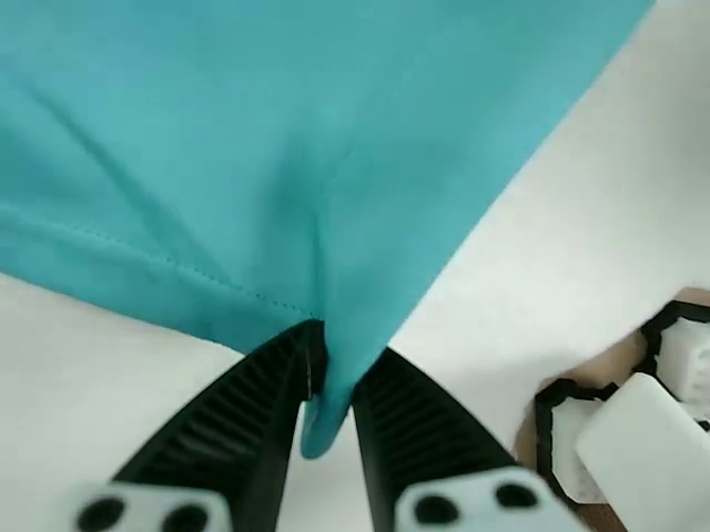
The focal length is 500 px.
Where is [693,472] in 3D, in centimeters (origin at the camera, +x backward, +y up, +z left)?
(-17.4, -7.2, -11.8)

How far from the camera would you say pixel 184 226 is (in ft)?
0.508

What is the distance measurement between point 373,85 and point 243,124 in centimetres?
3.9

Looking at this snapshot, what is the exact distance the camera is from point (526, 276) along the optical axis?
0.190 metres

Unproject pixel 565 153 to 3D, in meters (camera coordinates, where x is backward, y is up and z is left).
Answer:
(-0.166, 0.037, -0.070)

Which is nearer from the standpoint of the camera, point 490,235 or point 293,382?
point 293,382

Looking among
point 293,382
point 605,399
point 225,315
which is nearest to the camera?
point 293,382

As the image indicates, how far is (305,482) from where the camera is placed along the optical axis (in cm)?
22.6

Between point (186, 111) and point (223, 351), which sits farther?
point (223, 351)

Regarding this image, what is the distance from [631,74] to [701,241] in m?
0.078

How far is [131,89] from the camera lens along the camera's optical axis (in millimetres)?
135

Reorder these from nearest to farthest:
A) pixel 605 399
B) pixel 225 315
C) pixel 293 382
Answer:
pixel 293 382, pixel 225 315, pixel 605 399

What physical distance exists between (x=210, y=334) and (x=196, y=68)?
8.5cm

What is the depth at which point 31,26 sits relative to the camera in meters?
0.126

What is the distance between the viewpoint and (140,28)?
0.427ft

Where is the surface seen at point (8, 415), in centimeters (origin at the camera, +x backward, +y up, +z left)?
(-18.0, -5.4, 12.5)

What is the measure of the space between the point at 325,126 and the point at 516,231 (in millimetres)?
79

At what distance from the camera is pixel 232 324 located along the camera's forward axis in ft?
0.560

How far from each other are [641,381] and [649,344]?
27 mm

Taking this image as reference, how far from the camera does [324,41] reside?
0.452 ft

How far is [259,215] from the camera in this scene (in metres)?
0.157

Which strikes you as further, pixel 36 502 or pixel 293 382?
pixel 36 502

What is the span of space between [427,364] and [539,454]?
0.089 metres
